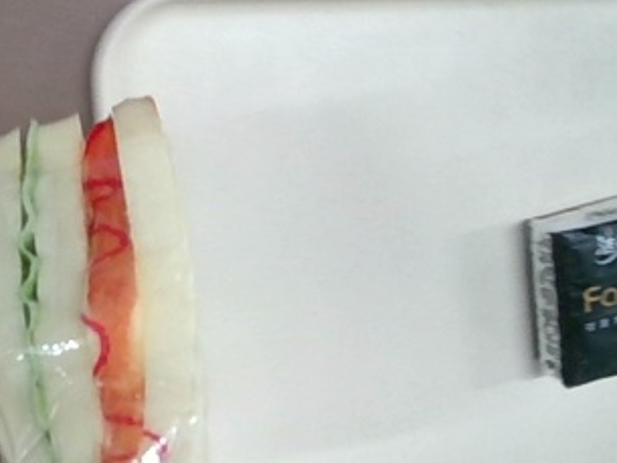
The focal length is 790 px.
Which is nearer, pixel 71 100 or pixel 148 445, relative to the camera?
pixel 148 445

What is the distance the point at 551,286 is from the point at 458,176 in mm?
64

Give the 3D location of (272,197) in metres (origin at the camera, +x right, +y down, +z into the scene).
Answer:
(-0.016, -0.014, 0.328)

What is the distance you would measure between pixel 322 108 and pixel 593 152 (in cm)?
12.6

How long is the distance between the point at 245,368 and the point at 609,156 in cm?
18.6

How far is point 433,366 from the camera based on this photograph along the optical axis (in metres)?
0.367

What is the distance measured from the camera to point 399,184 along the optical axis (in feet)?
1.125

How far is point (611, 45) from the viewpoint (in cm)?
35.6

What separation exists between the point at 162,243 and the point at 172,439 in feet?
0.127

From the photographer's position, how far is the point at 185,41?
30.6cm

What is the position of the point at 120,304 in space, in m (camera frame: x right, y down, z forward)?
(-0.037, 0.014, 0.151)

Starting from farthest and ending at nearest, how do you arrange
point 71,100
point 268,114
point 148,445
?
point 268,114 → point 71,100 → point 148,445

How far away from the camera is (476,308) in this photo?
1.201 feet

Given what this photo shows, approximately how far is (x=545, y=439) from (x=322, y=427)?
11.3cm

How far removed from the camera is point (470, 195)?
353 millimetres

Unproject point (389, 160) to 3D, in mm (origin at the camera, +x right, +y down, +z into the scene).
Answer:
(33, -29, 339)

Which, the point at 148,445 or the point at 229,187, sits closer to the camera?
the point at 148,445

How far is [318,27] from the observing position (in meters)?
0.319

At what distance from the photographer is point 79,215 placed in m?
0.158

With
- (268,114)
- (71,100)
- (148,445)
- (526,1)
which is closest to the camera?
(148,445)

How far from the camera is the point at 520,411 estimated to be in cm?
38.5

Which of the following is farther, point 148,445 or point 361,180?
point 361,180

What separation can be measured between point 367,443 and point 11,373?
0.803 feet
